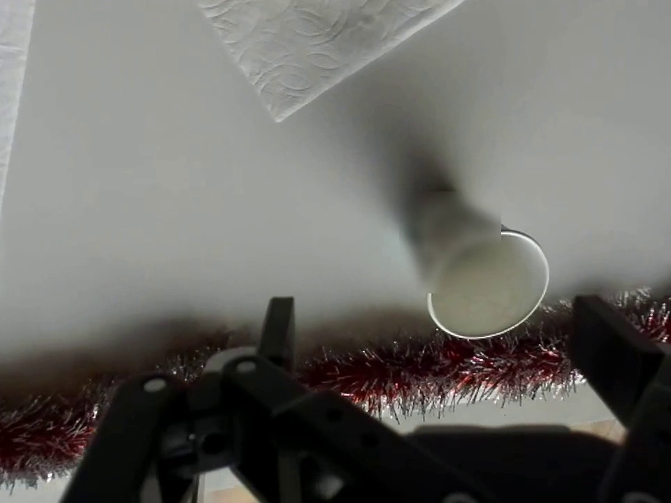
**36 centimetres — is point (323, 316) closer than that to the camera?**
No

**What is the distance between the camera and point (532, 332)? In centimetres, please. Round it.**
Somewhere near 52 centimetres.

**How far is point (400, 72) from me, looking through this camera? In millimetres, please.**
391 millimetres.

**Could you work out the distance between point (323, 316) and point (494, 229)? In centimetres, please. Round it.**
It comes to 19 centimetres.

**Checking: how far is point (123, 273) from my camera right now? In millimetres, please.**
431 millimetres.

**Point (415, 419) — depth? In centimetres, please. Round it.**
Roughly 52 centimetres.

